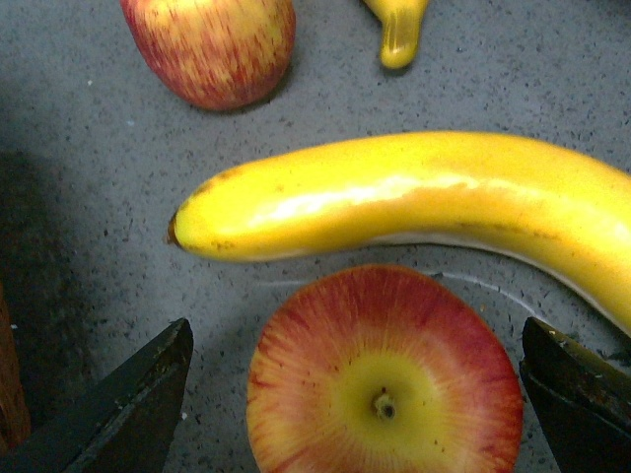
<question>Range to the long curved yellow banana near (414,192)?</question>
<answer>0.128 m</answer>
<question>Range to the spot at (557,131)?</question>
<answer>0.174 m</answer>
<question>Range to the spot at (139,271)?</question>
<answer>0.165 m</answer>
